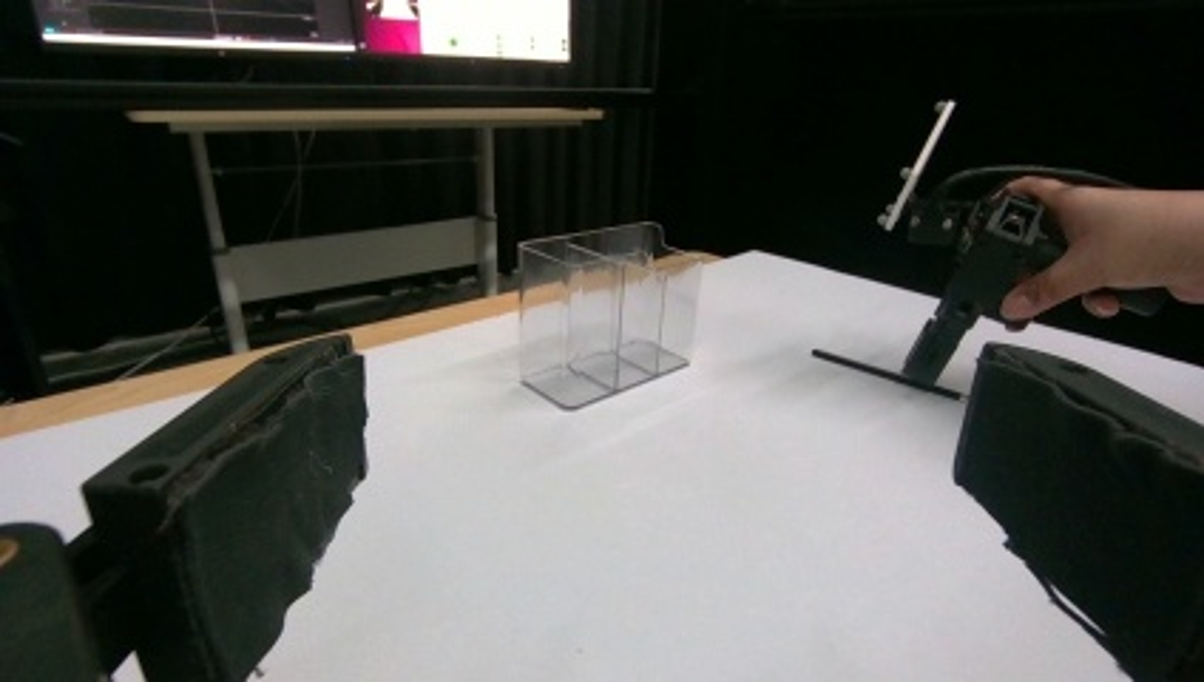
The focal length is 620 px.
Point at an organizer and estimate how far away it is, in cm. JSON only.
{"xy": [609, 291], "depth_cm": 40.0}
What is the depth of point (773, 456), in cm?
37.5
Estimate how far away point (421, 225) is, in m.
1.86
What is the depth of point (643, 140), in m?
2.81
